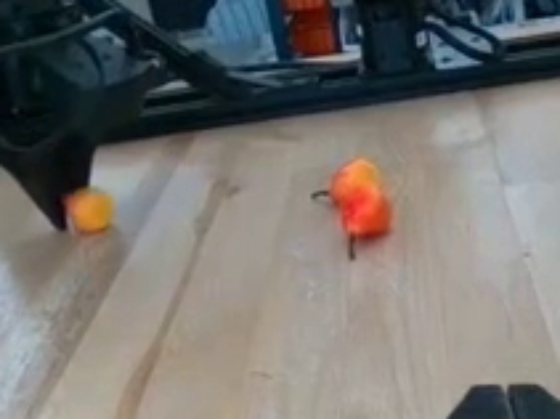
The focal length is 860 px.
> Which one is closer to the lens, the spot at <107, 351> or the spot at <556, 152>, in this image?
The spot at <107, 351>.
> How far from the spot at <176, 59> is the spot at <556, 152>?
Approx. 0.339 metres.
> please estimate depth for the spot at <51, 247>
Approx. 0.593 metres.
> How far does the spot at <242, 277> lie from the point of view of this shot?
Approx. 0.497 metres.
